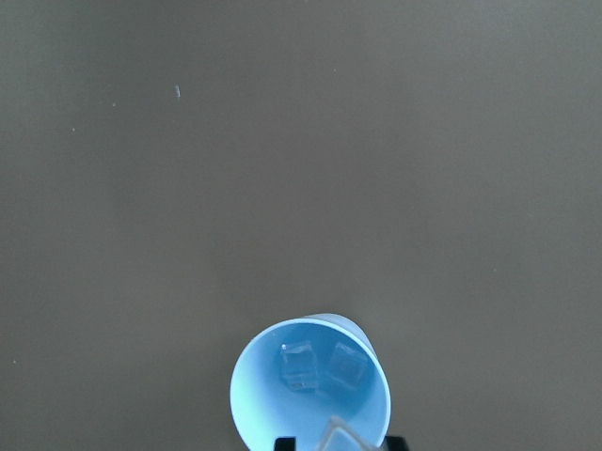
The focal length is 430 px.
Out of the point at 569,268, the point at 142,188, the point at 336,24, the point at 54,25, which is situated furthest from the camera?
the point at 54,25

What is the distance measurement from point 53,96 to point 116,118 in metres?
0.06

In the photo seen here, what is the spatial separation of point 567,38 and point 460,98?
73 millimetres

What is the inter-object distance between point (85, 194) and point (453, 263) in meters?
0.27

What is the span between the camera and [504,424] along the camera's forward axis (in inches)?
10.45

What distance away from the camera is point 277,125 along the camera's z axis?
302 mm

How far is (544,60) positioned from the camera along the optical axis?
27.1 centimetres

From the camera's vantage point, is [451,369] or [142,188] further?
[142,188]

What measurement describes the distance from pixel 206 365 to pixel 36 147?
0.21 m

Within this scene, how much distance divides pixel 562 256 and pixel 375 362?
0.15m

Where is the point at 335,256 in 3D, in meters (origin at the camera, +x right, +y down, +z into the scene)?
(0.022, 0.022, 0.290)

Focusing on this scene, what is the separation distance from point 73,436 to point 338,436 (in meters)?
0.21

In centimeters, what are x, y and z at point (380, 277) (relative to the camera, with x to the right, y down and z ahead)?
(5.1, 3.5, 28.4)

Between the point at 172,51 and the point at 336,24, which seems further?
the point at 172,51

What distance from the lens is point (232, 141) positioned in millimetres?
307

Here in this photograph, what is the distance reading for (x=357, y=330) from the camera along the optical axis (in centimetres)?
25.8

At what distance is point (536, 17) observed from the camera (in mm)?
273

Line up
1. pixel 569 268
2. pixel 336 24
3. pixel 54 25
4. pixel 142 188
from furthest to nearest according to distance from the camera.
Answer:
pixel 54 25 → pixel 142 188 → pixel 336 24 → pixel 569 268

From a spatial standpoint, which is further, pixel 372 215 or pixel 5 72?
pixel 5 72

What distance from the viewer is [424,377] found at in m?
0.28

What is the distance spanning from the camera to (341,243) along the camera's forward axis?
290 millimetres

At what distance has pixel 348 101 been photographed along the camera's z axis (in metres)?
0.29

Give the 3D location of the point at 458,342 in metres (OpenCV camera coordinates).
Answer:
(0.098, 0.074, 0.273)
